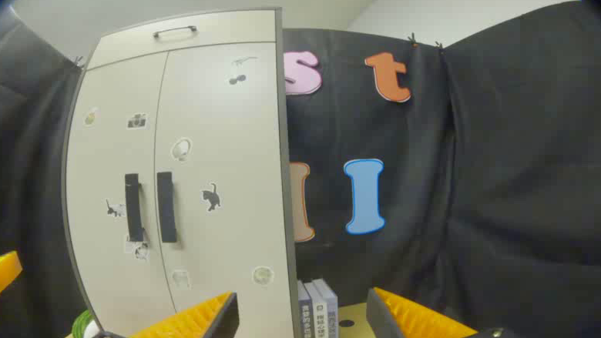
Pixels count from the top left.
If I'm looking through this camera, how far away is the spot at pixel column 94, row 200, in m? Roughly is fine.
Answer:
0.41
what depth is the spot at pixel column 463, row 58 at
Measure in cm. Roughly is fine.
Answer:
86
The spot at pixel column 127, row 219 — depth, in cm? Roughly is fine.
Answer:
40
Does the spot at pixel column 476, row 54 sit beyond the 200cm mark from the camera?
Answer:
No.
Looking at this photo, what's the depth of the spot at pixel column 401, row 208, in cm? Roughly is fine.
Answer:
92
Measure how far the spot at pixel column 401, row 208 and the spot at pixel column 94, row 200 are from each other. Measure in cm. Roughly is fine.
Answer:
102
